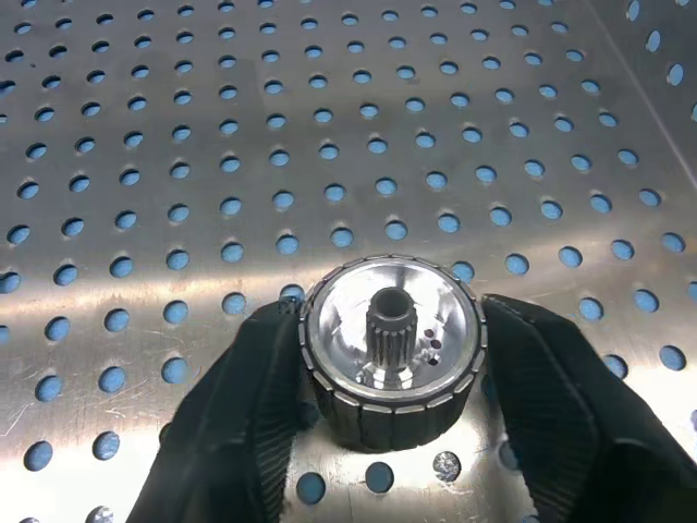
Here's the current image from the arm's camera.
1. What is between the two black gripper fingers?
a round black and silver part
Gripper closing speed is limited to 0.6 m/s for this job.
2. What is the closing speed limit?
0.6 m/s
3. So how far is pixel (45, 362) from the metal roller near (392, 349)?
Approximately 8.9 cm
4. How much distance lies between pixel (316, 387) and pixel (353, 382), point to point?
Approximately 1.0 cm
5. which one closer to camera, pixel (316, 387) or pixel (370, 83)?
Pixel (316, 387)
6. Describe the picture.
Two black gripper fingers are on either side of a round black and silver part with a splined post in its centre, on a metal surface full of holes.
7. how far away is the metal roller near (392, 349) from the camera in this shot
Approximately 8.4 cm
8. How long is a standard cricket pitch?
about 20 metres (22 yards)
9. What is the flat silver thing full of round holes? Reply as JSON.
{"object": "perforated metal sheet"}
